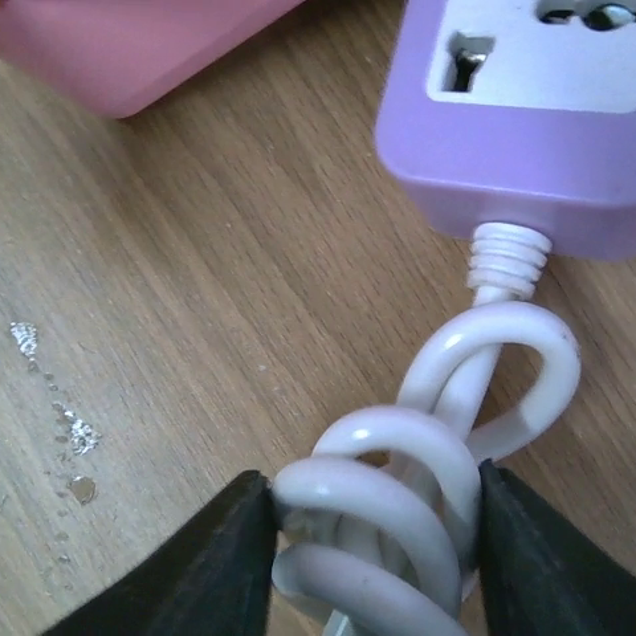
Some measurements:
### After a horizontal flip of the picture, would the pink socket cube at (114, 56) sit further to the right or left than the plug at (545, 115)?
right

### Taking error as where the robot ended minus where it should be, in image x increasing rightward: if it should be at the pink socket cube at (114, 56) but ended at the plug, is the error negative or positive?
positive

